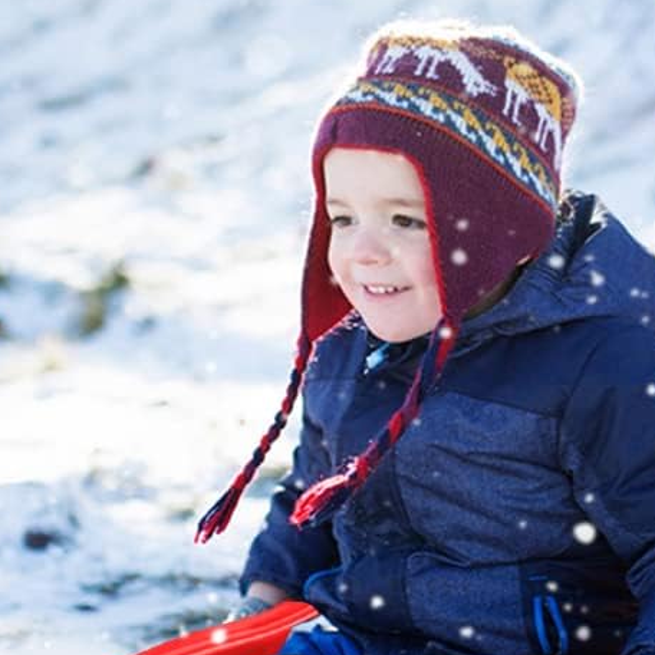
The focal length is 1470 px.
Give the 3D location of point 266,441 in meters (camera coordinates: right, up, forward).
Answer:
(-0.09, -0.17, 2.20)

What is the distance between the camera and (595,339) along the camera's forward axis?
1.86m

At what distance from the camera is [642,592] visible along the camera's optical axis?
70.6 inches

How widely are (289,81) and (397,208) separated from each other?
202 inches

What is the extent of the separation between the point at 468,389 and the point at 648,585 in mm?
337

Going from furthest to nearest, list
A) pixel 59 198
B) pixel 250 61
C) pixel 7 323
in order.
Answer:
pixel 250 61 → pixel 59 198 → pixel 7 323

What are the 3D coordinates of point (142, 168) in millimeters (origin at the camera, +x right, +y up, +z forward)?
(-773, 664, 6206)

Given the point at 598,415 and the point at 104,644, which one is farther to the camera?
the point at 104,644

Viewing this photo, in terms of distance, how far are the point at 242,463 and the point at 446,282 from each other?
1738 mm

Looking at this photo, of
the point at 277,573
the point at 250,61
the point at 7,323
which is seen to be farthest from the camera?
the point at 250,61

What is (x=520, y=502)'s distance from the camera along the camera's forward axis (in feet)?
6.22

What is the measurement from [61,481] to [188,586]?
54 cm

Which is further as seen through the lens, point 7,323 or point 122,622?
point 7,323

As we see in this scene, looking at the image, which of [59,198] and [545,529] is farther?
[59,198]

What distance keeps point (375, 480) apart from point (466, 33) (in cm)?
61

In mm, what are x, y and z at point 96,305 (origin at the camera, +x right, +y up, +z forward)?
(-744, 71, 4770)

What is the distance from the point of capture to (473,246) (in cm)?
185

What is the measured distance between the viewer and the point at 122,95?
7.08 meters

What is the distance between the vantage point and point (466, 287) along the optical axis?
6.07ft

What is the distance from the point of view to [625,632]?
192 centimetres

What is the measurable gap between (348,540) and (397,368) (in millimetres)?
257

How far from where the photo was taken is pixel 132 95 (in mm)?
7070

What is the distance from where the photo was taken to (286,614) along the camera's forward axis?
222cm
